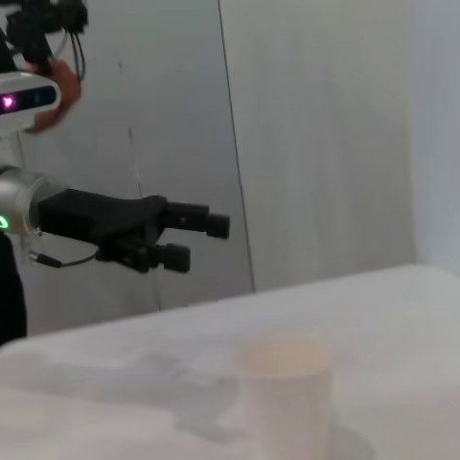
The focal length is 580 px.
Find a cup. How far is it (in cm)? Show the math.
Location: (274, 387)
Edges: (245, 398), (330, 398)
Span in pixels = 330 − 245 = 85 px
Physical span ≈ 5.7 cm
Depth = focal length × physical span ÷ span in pixels = 580 × 5.7 ÷ 85 = 38.9 cm
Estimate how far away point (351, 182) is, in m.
1.34
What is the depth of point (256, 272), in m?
1.86
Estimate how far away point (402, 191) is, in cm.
120.1
